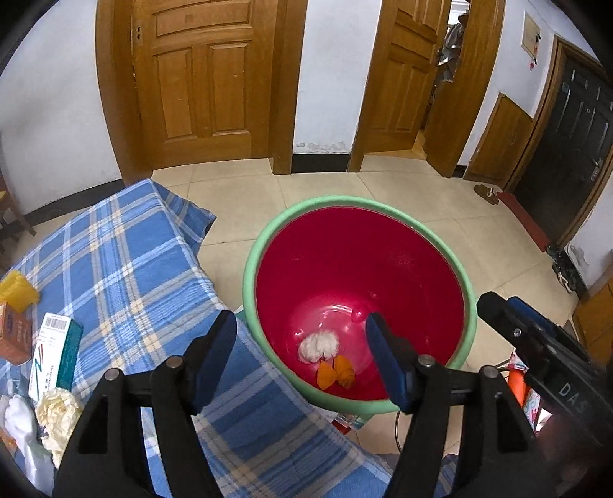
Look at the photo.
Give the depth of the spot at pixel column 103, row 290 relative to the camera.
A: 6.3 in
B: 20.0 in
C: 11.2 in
A: 6.3 in

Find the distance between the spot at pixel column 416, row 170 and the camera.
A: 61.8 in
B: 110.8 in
A: 61.8 in

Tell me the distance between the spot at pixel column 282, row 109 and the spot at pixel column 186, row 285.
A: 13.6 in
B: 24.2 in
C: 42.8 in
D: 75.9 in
C: 42.8 in

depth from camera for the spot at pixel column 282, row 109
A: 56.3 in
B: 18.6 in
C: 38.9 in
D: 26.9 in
C: 38.9 in

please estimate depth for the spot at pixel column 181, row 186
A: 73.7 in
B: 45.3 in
B: 45.3 in

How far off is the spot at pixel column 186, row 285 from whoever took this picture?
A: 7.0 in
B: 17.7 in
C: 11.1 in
A: 7.0 in

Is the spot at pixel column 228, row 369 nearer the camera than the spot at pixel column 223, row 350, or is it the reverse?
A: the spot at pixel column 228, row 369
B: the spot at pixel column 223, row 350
B: the spot at pixel column 223, row 350

